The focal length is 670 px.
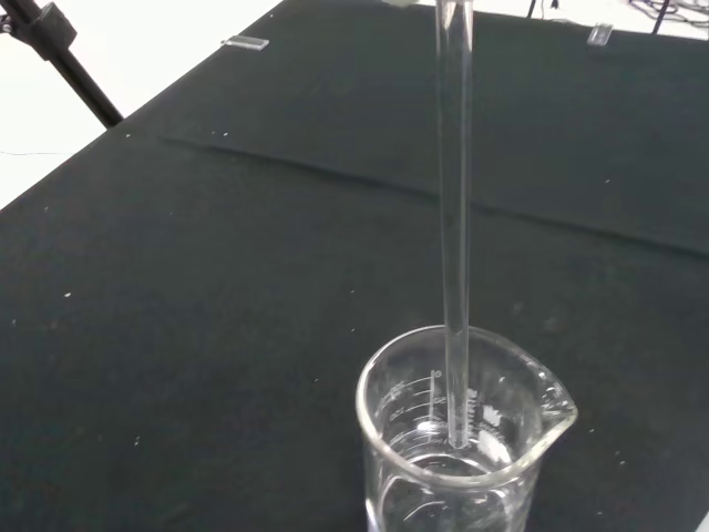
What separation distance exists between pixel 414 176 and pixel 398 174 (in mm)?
13

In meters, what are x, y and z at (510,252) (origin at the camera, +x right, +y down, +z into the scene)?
(0.098, -0.010, 0.436)

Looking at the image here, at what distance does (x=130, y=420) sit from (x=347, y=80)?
382mm

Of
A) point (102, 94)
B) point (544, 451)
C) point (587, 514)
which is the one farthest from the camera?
point (102, 94)

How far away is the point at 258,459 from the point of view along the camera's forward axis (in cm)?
32.9

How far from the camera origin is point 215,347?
15.10 inches

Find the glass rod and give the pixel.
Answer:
(453, 222)

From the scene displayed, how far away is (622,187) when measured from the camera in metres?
0.48

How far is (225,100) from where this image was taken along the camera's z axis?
597 mm

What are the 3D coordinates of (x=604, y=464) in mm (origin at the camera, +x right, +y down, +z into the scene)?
(117, 94, 323)

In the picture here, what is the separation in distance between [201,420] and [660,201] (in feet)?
1.11

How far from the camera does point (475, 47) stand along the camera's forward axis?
0.66m

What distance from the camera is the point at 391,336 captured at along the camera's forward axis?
0.39 meters

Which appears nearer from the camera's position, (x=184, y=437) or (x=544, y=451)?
(x=544, y=451)

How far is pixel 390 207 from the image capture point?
47.5cm

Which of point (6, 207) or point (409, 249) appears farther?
point (6, 207)

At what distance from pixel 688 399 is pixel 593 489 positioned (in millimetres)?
78

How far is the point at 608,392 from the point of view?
353 millimetres
